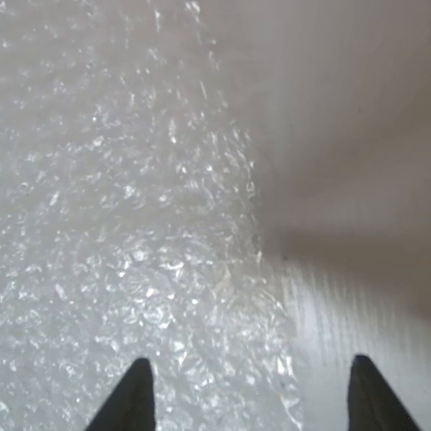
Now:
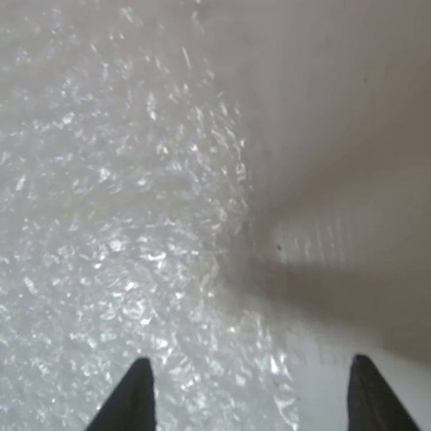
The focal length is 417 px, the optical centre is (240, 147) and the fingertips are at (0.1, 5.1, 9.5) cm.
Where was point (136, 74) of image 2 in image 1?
[159, 103]
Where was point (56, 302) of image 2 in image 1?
[83, 308]
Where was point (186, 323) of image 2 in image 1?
[201, 327]
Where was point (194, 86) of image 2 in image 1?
[210, 114]
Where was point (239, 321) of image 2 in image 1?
[249, 325]
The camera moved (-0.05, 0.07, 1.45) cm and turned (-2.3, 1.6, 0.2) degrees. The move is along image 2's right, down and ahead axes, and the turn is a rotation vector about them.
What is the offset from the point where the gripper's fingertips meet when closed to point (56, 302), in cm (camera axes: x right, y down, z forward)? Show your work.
Same point in image 1: (83, 308)
Lens distortion: small
Corrected for the turn = (83, 308) rotated by (2.3, -1.6, -0.2) degrees = (73, 291)
Parallax in x = 73 − 56 = 17 px
Pixels from centre = 73 − 240 = -167 px
Depth = (focal length × move right − pixels from centre × move ahead) / parallax = (417 × (-0.05) − (-167) × 1.45) / 17 = (-20.85 − (-242.15)) / 17 = 221.3 / 17 = 13.0 cm
Right of the camera ≈ -5.8 cm
Down from the camera ≈ 4.5 cm
From the fingertips = (right, down, depth) − fingertips = (-5.8, 4.5, 13.0) − (0.1, 5.1, 9.5) = (-5.9, -0.6, 3.5) cm
Between the fingers? no
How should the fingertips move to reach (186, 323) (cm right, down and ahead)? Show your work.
Same point in image 1: (201, 327)
Lens distortion: small
Corrected for the turn = (201, 327) rotated by (2.3, -1.6, -0.2) degrees = (191, 308)
Parallax in y = 308 − 323 = -15 px
Pixels from centre = 308 − 147 = 161 px
Depth = (focal length × move down − pixels from centre × move ahead) / parallax = (417 × 0.07 − 161 × 1.45) / (-15) = (29.19 − 233.45) / (-15) = -204.26 / (-15) = 13.6 cm
Right of the camera ≈ -1.8 cm
Down from the camera ≈ 5.4 cm
From the fingertips = (right, down, depth) − fingertips = (-1.8, 5.4, 13.6) − (0.1, 5.1, 9.5) = (-1.9, 0.3, 4.1) cm
Between the fingers? no
